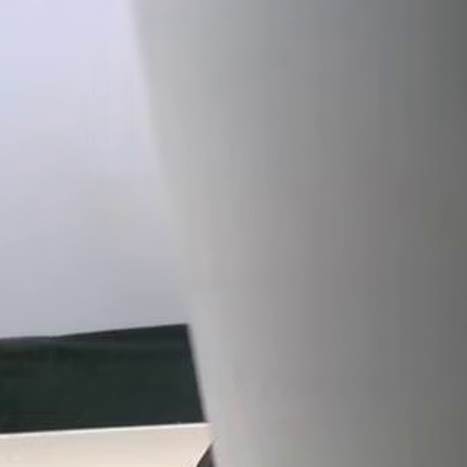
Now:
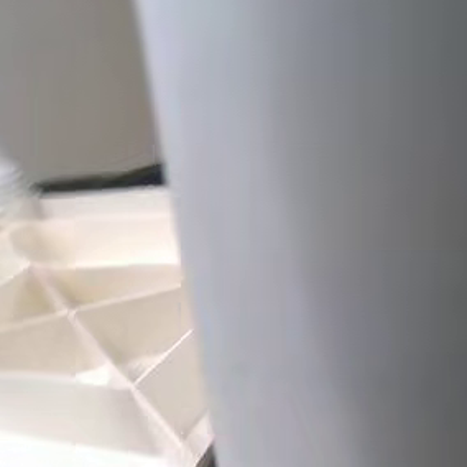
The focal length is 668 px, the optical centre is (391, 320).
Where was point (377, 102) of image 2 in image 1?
out of view
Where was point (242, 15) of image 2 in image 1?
out of view
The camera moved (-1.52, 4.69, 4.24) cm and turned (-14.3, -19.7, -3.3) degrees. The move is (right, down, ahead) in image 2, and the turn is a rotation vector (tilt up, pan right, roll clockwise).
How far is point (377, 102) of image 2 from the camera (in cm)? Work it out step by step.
Match in image 1: out of view, so can't triangulate
Estimated depth ≈ 4.2 cm
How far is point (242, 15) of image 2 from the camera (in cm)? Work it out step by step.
Match in image 1: out of view, so can't triangulate
Estimated depth ≈ 4.5 cm
